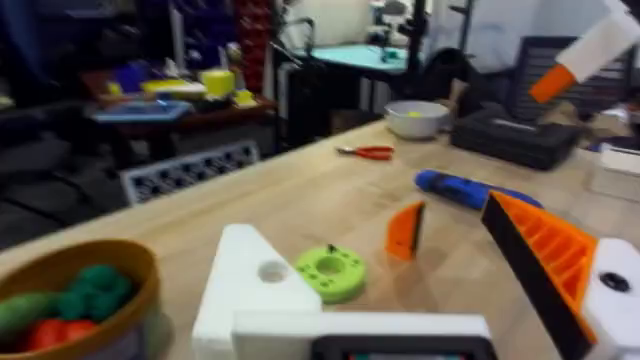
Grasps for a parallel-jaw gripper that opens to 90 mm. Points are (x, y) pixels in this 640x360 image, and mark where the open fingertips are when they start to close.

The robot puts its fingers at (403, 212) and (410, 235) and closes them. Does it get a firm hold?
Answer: Yes

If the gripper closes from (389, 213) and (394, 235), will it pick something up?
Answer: No

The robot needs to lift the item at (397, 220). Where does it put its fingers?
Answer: [[382, 220], [433, 223]]

